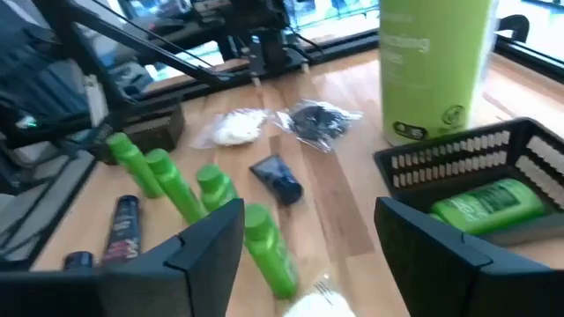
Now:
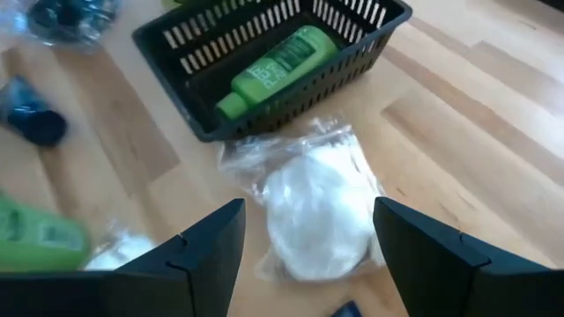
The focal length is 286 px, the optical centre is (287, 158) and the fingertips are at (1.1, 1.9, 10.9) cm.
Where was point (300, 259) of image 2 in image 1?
out of view
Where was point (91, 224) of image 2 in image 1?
[300, 270]
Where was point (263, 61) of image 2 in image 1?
[466, 197]
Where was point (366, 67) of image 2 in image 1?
out of view
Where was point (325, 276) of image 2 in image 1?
out of view
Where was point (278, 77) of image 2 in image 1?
[479, 214]
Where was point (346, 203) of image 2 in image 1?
out of view
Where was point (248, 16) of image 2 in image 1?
[456, 158]
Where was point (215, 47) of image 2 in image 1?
[422, 174]
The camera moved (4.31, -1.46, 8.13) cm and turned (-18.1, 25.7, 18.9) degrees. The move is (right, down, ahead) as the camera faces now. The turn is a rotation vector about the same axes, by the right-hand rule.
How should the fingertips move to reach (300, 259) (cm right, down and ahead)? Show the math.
Same point in image 1: out of view, so can't triangulate
Depth ≈ 15.5 cm
Right of the camera = (x - centre x) * depth / focal length = (300 - 287) * 15.5 / 286 = 0.7 cm
Down from the camera = (y - centre y) * depth / focal length = (259 - 158) * 15.5 / 286 = 5.5 cm
From the fingertips = (right, down, depth) - fingertips = (0.7, 5.5, 15.5) - (1.1, 1.9, 10.9) = (-0.4, 3.6, 4.6) cm
Between the fingers? no
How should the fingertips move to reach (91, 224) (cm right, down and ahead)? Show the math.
Same point in image 1: (300, 270)
Lens distortion: small
With the camera's turn undone = (300, 270) rotated by (18.1, -25.7, -18.9) degrees = (192, 189)
Parallax in x = 192 - 91 = 101 px
Pixels from centre = 192 - 287 = -95 px
Depth = (focal length * move right - pixels from centre * move ahead) / parallax = (286 * 4.31 - (-95) * 8.13) / 101 = (1232.66 - (-772.35)) / 101 = 2005.01 / 101 = 19.9 cm
Right of the camera ≈ -13.9 cm
Down from the camera ≈ 4.6 cm
From the fingertips = (right, down, depth) - fingertips = (-13.9, 4.6, 19.9) - (1.1, 1.9, 10.9) = (-15.0, 2.7, 9.0) cm
Between the fingers? no
